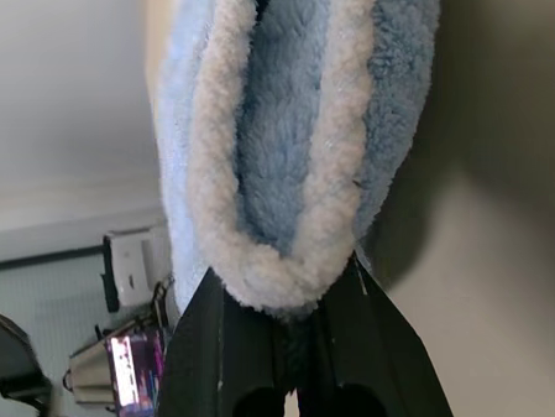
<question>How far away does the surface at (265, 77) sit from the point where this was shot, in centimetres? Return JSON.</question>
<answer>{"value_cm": 7.5}</answer>
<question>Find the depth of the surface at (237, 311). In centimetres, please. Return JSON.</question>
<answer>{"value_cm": 6.4}</answer>
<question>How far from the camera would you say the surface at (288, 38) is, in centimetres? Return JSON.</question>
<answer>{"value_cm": 7.4}</answer>
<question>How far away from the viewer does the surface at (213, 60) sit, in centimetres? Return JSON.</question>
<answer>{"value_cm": 6.9}</answer>
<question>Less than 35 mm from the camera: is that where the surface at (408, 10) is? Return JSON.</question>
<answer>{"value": false}</answer>
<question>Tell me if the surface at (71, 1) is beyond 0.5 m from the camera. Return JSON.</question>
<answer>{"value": true}</answer>
